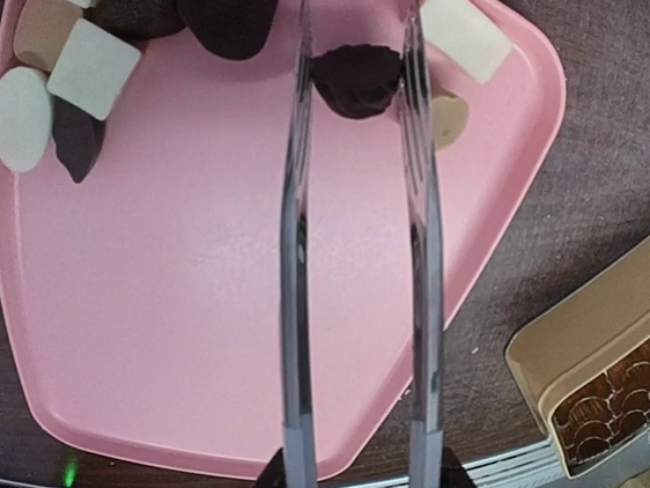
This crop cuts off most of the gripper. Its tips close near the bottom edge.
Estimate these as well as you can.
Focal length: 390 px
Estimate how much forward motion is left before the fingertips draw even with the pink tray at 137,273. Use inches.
Around 3.0 in.
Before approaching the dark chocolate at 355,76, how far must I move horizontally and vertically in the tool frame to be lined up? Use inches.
Left: 0.1 in; up: 3.7 in.
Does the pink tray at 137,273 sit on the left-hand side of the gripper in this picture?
Yep.
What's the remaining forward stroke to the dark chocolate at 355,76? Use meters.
Around 0.057 m.
